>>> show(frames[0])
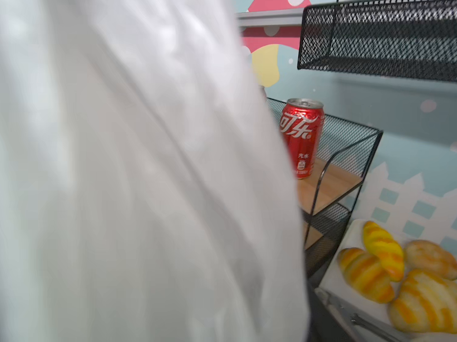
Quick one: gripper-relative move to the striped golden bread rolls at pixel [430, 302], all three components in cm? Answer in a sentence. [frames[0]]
The fingertips need to go 30.3 cm right, 24.0 cm down and 11.3 cm forward.
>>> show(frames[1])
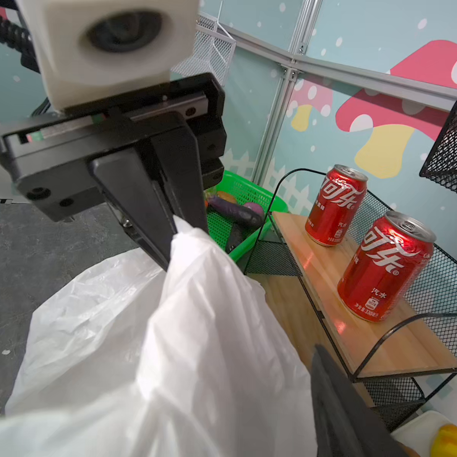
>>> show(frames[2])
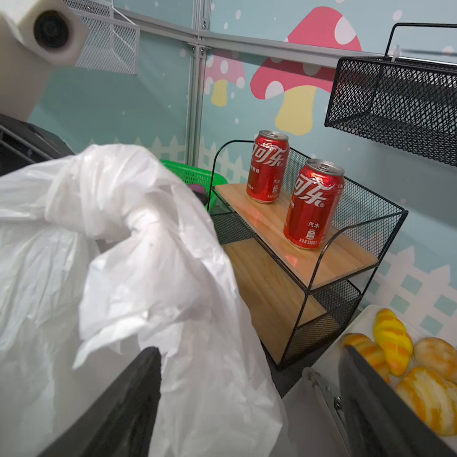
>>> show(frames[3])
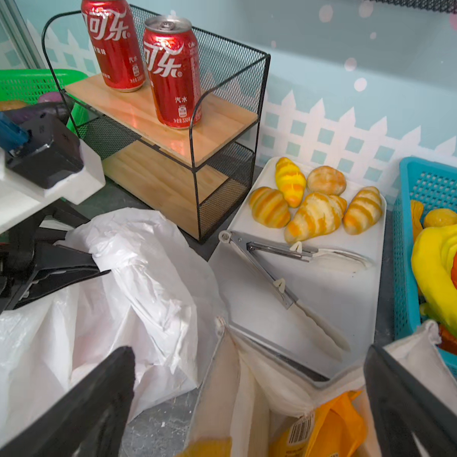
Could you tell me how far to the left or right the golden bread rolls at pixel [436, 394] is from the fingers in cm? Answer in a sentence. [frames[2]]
It comes to 26.7 cm right.
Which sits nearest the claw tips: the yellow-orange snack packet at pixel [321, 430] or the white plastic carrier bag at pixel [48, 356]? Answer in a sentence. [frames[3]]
Closest is the yellow-orange snack packet.
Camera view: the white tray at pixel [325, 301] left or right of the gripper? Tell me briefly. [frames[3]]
Confirmed: right.
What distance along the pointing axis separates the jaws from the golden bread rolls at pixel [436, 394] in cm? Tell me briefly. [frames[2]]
About 15.4 cm along the axis.
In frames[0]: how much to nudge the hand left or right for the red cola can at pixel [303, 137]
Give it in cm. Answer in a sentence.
That's 11.4 cm right.
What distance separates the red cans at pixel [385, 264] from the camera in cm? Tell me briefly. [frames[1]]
Depth: 27.0 cm.
